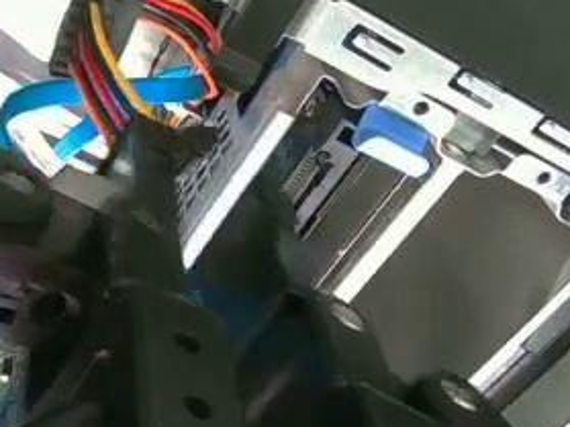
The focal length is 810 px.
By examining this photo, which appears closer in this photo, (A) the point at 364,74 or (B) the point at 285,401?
(B) the point at 285,401

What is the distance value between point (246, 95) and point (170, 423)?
0.148 m

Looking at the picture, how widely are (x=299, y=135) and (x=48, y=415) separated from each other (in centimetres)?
12.4

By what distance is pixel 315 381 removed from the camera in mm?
115

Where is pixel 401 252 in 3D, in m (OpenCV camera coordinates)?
(0.042, 0.015, 0.314)

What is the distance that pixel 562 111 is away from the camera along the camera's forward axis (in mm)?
170

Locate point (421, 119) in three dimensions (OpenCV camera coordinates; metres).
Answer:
(0.029, -0.020, 0.184)

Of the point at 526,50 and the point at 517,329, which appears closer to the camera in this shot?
the point at 526,50

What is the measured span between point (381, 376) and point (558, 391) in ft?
0.361

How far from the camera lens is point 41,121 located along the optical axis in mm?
280

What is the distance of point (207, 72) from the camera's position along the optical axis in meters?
0.231

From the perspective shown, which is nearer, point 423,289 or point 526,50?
point 526,50

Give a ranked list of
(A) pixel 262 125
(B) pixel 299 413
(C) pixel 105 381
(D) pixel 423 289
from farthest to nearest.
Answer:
(D) pixel 423 289 → (A) pixel 262 125 → (B) pixel 299 413 → (C) pixel 105 381

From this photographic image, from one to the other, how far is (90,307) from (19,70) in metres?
0.244

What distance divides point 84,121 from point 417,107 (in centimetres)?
12.6

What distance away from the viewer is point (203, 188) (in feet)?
0.718

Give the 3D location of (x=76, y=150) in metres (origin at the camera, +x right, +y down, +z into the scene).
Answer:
(-0.072, -0.022, 0.272)

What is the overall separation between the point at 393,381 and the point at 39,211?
5.7 centimetres

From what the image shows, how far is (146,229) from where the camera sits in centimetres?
11.7

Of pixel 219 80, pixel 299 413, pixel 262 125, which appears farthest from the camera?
pixel 219 80

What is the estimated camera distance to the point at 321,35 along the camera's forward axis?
159mm

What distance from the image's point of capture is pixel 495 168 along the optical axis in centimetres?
19.6

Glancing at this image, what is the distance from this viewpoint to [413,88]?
0.169 m
